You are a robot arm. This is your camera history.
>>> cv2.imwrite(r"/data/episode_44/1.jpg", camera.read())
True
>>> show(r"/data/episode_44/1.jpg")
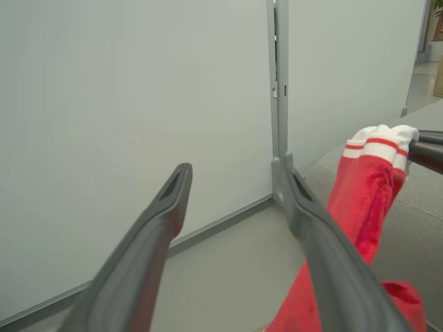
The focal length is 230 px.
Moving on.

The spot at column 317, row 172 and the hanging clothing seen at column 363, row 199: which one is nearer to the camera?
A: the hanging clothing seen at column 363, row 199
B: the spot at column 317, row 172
A
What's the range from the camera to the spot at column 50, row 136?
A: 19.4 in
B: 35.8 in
A
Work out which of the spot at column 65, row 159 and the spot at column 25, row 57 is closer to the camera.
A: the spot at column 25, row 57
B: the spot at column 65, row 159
A
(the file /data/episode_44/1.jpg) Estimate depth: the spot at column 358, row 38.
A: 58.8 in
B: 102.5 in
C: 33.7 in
C
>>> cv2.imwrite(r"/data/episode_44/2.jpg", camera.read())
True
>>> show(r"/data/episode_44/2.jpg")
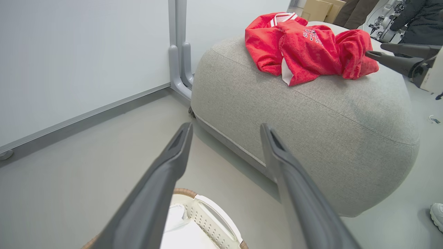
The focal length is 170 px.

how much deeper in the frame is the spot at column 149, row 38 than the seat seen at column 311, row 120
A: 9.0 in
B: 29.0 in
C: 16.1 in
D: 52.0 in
A
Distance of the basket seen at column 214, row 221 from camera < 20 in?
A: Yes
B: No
A
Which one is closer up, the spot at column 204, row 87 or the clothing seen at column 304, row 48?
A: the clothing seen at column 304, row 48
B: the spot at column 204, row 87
A
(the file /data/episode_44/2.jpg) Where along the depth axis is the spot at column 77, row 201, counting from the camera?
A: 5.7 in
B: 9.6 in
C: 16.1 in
C
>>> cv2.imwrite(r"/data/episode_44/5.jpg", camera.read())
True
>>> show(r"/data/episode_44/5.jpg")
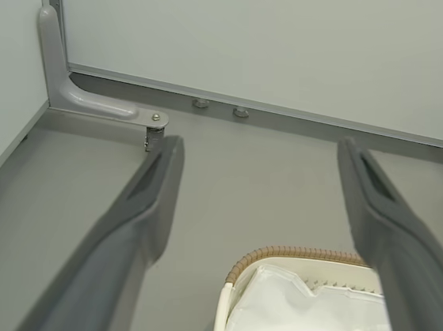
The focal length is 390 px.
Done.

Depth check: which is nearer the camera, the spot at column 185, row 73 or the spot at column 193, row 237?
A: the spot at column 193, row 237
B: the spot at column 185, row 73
A
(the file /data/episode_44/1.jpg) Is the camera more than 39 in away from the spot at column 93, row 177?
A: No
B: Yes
A
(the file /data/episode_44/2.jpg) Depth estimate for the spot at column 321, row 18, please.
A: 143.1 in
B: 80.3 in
B
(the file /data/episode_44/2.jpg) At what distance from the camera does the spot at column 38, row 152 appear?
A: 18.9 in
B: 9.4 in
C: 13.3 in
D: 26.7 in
A
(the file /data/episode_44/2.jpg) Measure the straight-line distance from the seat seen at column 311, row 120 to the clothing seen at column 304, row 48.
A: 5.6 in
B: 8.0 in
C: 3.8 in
A
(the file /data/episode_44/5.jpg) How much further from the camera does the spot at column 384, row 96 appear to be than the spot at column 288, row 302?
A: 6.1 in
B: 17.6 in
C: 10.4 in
C
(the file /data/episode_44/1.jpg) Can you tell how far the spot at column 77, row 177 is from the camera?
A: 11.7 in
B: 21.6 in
B
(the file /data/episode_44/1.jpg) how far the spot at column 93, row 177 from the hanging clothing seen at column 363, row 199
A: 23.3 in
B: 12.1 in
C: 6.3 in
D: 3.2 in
A
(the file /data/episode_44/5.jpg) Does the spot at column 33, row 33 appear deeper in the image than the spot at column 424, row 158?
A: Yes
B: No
B
